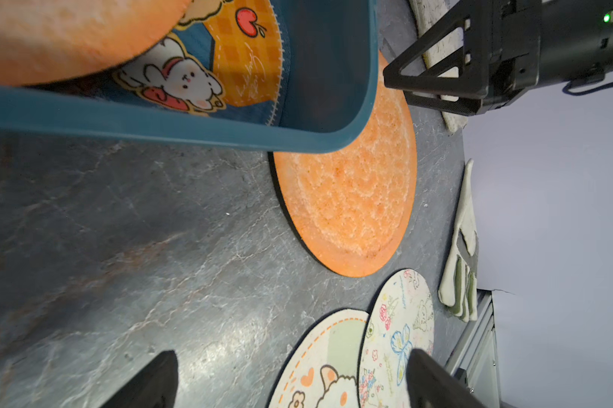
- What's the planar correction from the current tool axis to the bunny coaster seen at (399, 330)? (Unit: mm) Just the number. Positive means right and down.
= 130, 143
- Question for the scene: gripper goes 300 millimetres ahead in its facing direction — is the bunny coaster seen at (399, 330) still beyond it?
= No
